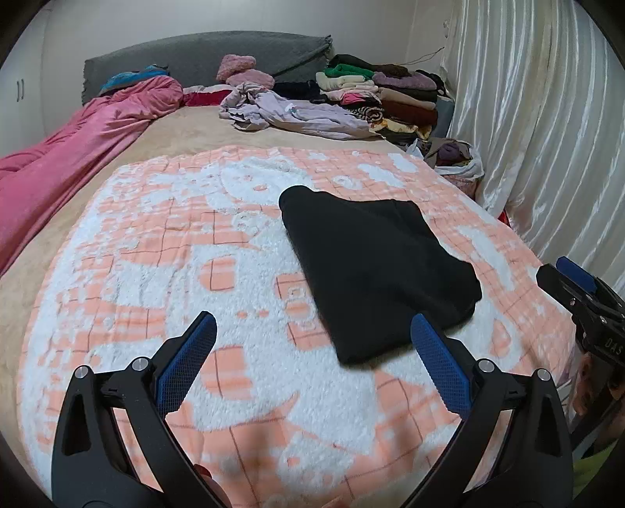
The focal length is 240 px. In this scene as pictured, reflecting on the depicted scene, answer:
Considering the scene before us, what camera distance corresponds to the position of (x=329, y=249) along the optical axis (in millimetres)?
255

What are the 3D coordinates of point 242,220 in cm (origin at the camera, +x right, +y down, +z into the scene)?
(-10.5, -4.3, 35.4)

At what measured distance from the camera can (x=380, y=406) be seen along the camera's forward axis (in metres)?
0.176

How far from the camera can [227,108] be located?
92.0 centimetres

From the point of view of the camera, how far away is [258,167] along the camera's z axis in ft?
1.643

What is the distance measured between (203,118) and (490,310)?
1.236 m

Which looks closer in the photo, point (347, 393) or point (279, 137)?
point (347, 393)

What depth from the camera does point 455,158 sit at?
1.301 meters

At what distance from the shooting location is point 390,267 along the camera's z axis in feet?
0.778

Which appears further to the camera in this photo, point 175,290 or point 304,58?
point 304,58

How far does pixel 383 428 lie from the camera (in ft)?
0.526

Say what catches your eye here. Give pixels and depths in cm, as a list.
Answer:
- black garment (371, 262): 23.9 cm
- orange-and-white fleece blanket (156, 274): 25.1 cm

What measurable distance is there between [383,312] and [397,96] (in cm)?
178.2

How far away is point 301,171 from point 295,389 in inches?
16.85

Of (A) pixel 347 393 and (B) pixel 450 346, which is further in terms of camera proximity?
(A) pixel 347 393

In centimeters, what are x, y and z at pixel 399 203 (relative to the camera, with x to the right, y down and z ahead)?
(13.2, -6.8, 34.2)

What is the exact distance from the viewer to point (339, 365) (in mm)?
204

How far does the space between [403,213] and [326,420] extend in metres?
0.283
